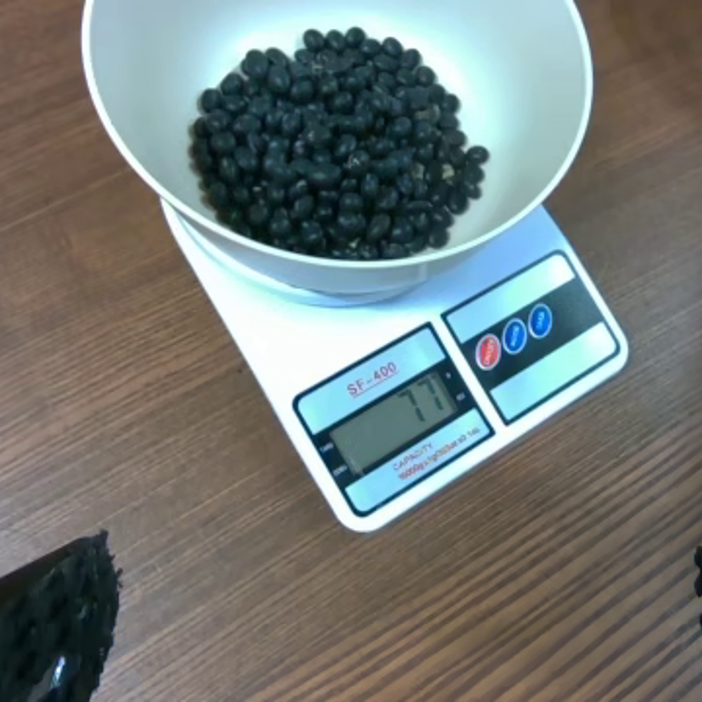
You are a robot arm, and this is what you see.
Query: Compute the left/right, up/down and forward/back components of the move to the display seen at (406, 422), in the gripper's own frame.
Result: 8 mm to the left, 69 mm down, 152 mm forward
